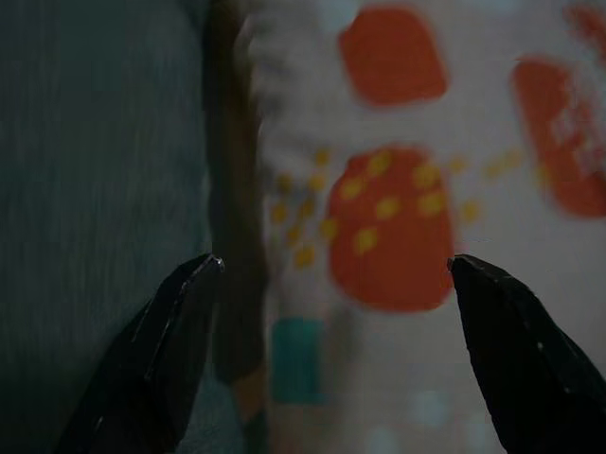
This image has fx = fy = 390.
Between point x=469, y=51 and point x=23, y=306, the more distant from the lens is point x=469, y=51.
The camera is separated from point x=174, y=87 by 197 millimetres.
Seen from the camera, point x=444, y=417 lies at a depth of 143 millimetres.
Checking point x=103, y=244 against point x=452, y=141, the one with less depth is point x=103, y=244.
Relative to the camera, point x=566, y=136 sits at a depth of 187 millimetres.
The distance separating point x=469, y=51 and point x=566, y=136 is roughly 64 millimetres.
